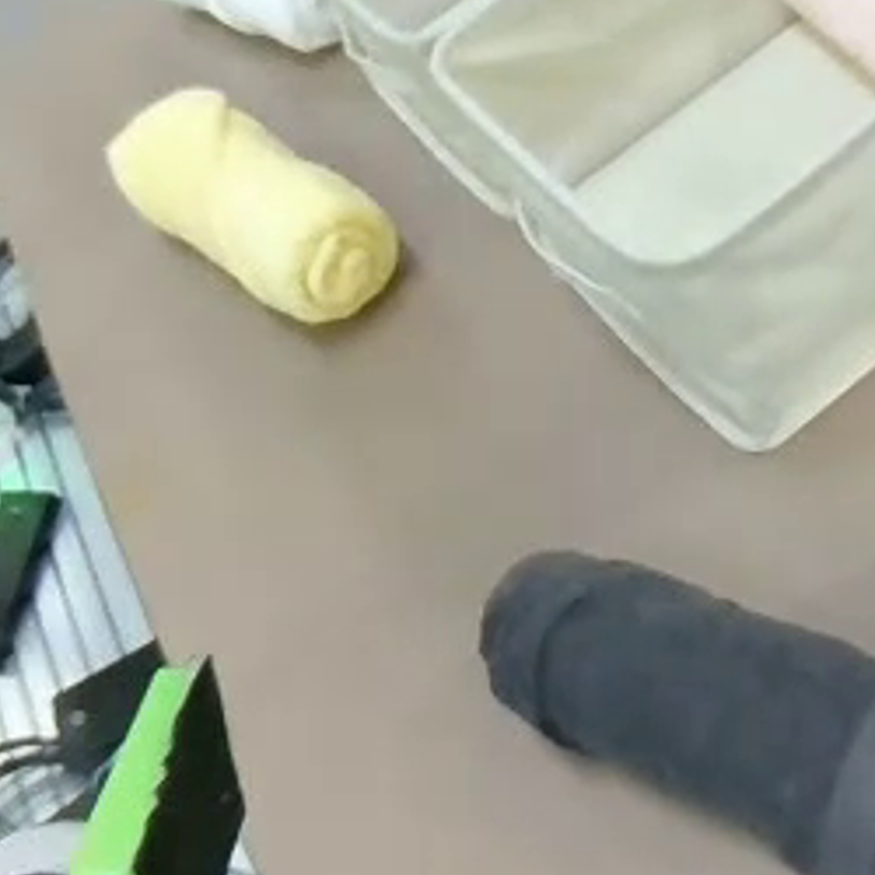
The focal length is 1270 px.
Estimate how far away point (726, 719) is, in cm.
44.6
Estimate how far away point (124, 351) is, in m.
0.796
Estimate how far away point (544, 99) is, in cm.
66.9
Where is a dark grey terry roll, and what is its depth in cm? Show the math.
Pixel: (705, 712)
Opposite edges: (672, 801), (749, 613)
Size in the image = √((749 − 672)² + (801 − 613)²) = 203 px
Physical size ≈ 7.9 cm
Depth = focal length × physical size ÷ size in the image = 1270 × 7.9 ÷ 203 = 49.4 cm
